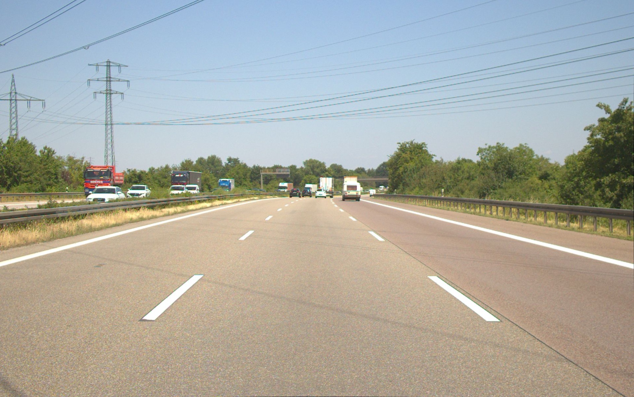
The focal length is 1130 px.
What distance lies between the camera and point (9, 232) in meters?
29.1

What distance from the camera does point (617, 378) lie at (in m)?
9.08

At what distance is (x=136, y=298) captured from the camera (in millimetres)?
15048

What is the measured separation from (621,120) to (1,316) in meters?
39.7

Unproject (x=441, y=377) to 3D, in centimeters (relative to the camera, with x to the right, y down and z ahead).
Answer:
(103, 147, 916)

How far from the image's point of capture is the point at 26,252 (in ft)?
82.6

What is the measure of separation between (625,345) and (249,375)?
3946 mm

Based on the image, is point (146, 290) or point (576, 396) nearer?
point (576, 396)

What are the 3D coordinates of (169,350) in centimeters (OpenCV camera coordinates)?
(-134, 142, 1039)

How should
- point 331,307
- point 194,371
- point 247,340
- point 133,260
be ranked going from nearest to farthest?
point 194,371, point 247,340, point 331,307, point 133,260

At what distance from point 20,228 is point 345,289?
1700cm

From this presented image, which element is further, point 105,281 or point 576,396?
point 105,281

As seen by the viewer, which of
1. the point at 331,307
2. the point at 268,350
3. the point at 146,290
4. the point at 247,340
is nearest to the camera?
the point at 268,350

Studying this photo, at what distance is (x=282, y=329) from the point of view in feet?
39.3

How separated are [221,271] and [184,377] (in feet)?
34.8

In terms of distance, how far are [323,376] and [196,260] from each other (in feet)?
45.2

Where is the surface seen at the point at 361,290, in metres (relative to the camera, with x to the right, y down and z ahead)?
(0.68, 1.39, 16.53)

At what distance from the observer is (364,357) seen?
33.0 ft

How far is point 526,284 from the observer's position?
57.5ft

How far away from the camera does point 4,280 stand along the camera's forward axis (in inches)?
708

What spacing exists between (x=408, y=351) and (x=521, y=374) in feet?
4.92

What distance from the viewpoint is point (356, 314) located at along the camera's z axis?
13.4m

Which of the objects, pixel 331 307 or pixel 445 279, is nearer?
pixel 331 307
